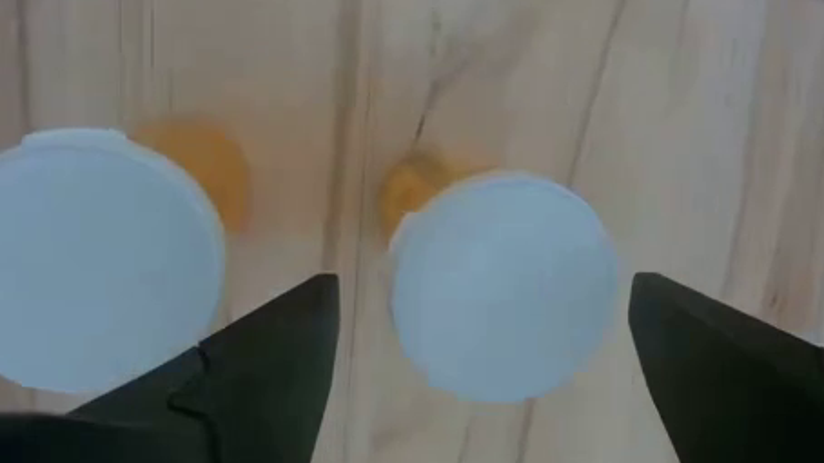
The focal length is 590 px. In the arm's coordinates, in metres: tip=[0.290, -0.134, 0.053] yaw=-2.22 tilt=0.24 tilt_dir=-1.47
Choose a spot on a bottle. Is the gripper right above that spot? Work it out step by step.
Bottle: at (503, 309)
Going straight down, the gripper lands at: (488, 293)
Error right in the picture ≈ 0.003 m
Error up in the picture ≈ -0.003 m
Picture right, in the arm's axes = (cos(yaw), sin(yaw)) = (cos(-2.22), sin(-2.22)) = (-0.605, -0.797)
Picture up, in the arm's axes = (-sin(yaw), cos(yaw)) = (0.797, -0.605)
Move = error right × picture right + error up × picture up = 0.003 × (-0.605, -0.797) + (-0.003) × (0.797, -0.605) = (-0.004, -0.001) m
Target = tip + move = (0.290, -0.134) + (-0.004, -0.001) = (0.286, -0.135) m
Distance to move = √((-0.004)² + (-0.001)²) = 0.004 m
Lined up (within 0.02 m)? 0.004 < 0.02, so yes
